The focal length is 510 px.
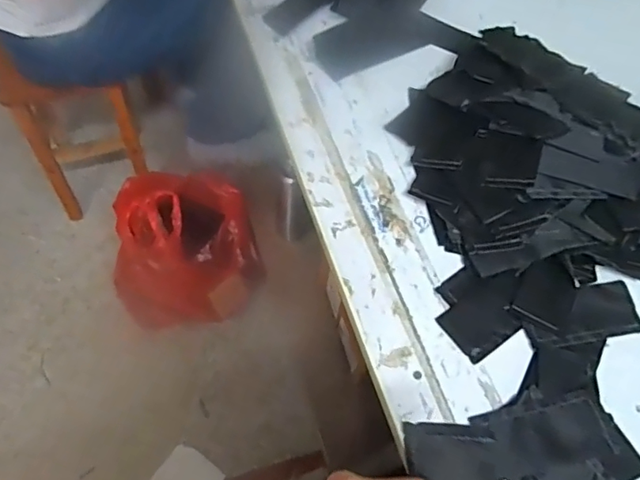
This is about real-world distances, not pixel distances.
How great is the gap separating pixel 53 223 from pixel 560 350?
4.324 ft

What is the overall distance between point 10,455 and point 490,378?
1114 mm

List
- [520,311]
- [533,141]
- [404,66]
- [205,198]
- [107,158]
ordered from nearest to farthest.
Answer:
[520,311], [533,141], [404,66], [205,198], [107,158]

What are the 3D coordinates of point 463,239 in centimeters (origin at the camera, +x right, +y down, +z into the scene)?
(14.4, 0.1, 53.0)

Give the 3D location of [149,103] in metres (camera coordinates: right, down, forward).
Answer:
(-0.518, -0.409, 1.529)

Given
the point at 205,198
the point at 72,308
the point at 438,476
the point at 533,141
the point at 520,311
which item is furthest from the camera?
the point at 72,308

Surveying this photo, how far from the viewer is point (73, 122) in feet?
5.20

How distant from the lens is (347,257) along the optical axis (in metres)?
0.53

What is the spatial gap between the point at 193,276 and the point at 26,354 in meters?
0.48

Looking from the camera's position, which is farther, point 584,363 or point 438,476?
point 584,363

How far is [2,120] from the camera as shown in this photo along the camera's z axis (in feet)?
5.05

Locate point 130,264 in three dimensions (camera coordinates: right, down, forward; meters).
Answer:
(-0.455, 0.061, 1.184)

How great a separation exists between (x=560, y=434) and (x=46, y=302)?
1.25 meters

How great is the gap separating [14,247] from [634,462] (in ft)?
4.69

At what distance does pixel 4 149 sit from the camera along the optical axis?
4.896ft

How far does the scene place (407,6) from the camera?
2.327 ft

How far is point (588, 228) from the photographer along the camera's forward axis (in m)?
0.54

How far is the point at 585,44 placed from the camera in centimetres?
73.1

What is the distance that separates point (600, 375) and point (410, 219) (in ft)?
0.75

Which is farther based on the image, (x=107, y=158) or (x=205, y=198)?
(x=107, y=158)

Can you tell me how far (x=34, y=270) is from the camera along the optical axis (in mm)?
1308

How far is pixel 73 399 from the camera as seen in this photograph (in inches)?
46.04

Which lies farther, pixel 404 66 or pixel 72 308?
pixel 72 308
